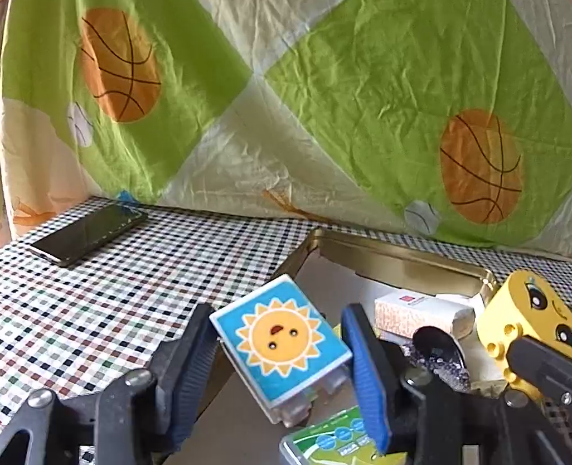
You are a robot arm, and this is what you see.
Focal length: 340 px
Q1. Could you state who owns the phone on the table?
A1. The owner of the phone cannot be determined from the photo.

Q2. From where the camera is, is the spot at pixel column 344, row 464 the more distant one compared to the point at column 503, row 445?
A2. Yes

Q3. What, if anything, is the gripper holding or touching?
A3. A small container with a smiling sun on its blue top

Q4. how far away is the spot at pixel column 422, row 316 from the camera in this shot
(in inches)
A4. 9.3

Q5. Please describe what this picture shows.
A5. A black gripper holds a small container decorated with a cartoon sun above a gold-rimmed bin of assorted items, on a checked tablecloth with a phone to the left and a green and white sheet printed with basketballs behind.

